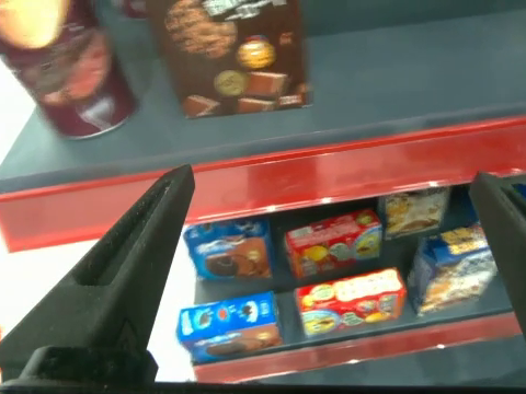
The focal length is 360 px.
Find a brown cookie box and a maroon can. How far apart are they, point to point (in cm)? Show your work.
Brown cookie box: pixel (231, 55), depth ≈ 21.7 cm
Maroon can: pixel (68, 66), depth ≈ 21.4 cm
Difference across the image ≈ 9.9 cm
Depth difference = 21.7 − 21.4 = 0.3 cm
Total distance = √(difference across the image² + depth difference²) = √(9.9² + 0.3²) = 9.9 cm
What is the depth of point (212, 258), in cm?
55.9
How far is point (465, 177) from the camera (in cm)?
25.7
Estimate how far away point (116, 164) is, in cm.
22.7
